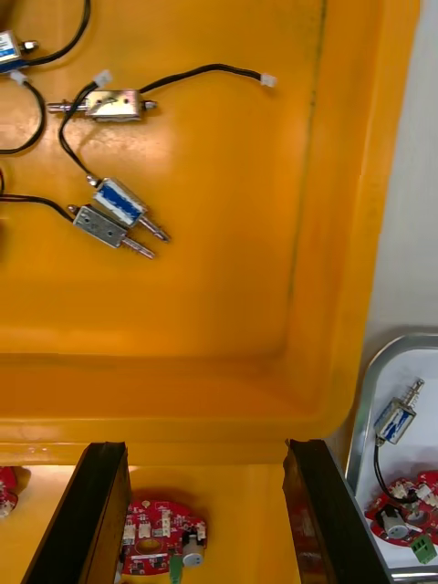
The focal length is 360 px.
### I want to know how far the point at [261, 57] is from the camera.
Around 214 millimeters.

### I want to know how far the point at [225, 581] is from the camera.
Around 304 millimeters.

### I want to know how far the point at [420, 356] is from the camera.
Around 268 millimeters.

